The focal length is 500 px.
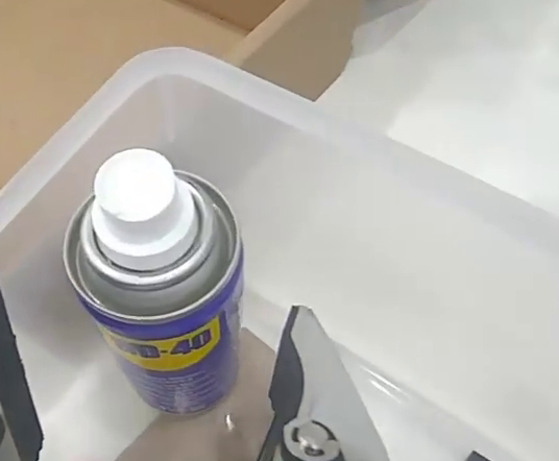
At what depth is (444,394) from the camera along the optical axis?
20.1cm

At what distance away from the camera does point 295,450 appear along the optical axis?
0.085m

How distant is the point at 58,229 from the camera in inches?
5.28

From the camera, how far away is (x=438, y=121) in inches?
10.85

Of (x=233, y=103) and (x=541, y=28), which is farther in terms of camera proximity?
(x=541, y=28)

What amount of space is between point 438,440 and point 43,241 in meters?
0.155

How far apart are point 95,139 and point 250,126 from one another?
0.044 m

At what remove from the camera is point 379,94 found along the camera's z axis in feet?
0.928

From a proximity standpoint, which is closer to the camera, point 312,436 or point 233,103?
point 312,436

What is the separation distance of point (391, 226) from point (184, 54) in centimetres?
7.6

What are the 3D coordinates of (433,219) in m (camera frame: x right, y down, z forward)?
(0.038, -0.002, 0.144)

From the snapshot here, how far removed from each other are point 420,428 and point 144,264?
0.136 m

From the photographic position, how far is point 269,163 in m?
0.157

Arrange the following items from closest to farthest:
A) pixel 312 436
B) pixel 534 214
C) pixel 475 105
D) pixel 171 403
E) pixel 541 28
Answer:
pixel 312 436 → pixel 534 214 → pixel 171 403 → pixel 475 105 → pixel 541 28

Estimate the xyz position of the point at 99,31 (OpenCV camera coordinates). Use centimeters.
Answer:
(-10.5, -12.0, 29.9)

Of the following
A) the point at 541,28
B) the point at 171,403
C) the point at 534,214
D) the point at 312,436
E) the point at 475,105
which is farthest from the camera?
the point at 541,28

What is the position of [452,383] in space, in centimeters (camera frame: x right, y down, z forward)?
(6.3, 5.6, 19.9)

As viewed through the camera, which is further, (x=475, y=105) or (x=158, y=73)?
(x=475, y=105)

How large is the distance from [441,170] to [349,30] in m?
0.157

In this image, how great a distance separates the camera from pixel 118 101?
5.46 inches

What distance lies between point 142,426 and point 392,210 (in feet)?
0.386

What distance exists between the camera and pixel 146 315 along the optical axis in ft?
0.357

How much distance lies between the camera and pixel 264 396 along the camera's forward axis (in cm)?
19.2
